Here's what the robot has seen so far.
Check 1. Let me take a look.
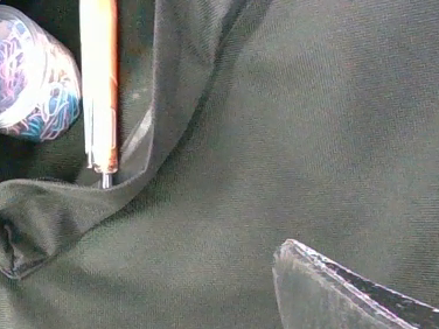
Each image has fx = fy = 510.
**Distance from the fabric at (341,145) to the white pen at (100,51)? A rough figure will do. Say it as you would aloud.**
Twelve centimetres.

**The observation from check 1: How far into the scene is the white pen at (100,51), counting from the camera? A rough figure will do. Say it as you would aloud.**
Twenty-five centimetres.

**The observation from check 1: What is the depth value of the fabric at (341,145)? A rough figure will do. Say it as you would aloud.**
Twenty-three centimetres.

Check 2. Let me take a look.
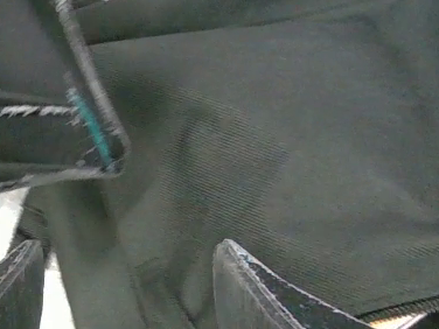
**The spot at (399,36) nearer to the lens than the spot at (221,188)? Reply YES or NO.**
NO.

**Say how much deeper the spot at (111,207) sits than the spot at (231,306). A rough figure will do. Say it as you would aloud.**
Nine centimetres.

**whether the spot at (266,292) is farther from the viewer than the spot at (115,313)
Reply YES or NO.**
NO.

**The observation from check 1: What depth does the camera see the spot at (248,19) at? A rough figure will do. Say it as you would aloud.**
Twenty-three centimetres.

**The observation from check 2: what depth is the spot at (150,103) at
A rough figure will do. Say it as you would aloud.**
Twenty-one centimetres.

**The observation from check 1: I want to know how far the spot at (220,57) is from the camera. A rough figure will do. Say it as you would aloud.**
Twenty-four centimetres.

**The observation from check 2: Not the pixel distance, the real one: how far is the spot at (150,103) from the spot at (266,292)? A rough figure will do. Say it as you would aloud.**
Thirteen centimetres.

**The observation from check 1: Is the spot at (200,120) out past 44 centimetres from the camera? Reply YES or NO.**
NO.

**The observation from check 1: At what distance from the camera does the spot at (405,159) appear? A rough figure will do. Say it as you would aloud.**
Twenty-two centimetres.

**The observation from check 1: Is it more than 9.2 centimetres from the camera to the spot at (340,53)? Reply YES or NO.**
YES.

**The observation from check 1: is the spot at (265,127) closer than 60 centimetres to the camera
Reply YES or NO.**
YES.

